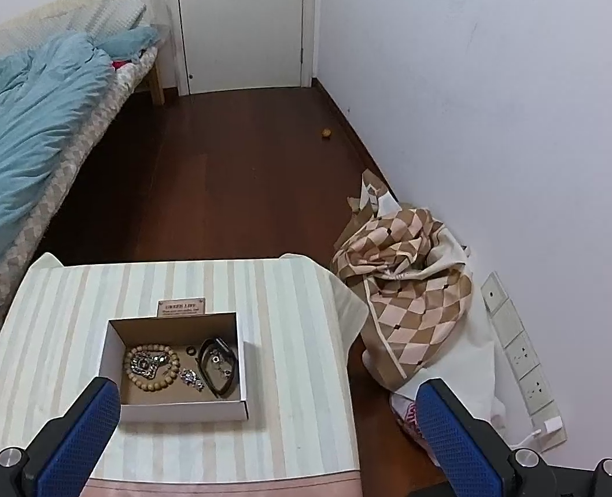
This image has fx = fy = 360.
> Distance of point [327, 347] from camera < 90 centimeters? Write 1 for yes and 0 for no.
1
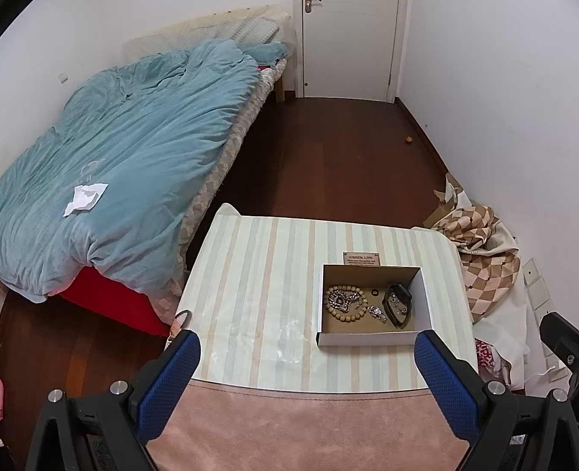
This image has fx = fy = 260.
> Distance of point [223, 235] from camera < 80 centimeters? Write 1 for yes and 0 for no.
1
